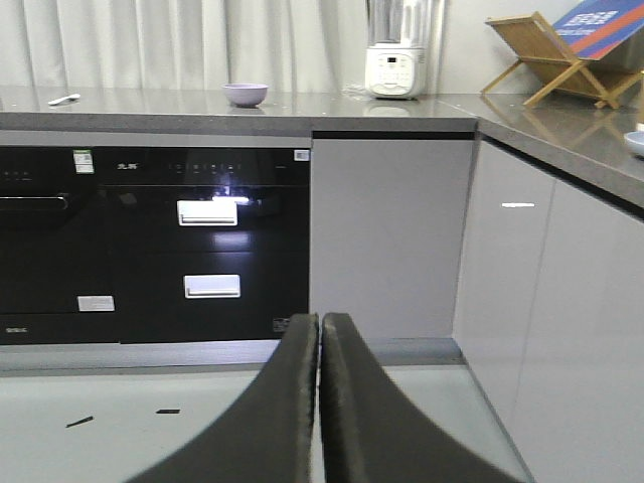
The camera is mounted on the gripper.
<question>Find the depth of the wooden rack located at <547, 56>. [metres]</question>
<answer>1.59 meters</answer>
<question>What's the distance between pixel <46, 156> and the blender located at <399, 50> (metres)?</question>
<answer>1.10 meters</answer>
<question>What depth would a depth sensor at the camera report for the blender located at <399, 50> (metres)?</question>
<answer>1.65 meters</answer>
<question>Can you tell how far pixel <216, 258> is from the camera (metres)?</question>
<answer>1.42 meters</answer>
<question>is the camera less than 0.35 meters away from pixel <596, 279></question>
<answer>nope</answer>
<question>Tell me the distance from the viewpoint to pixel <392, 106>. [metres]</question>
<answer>1.57 meters</answer>
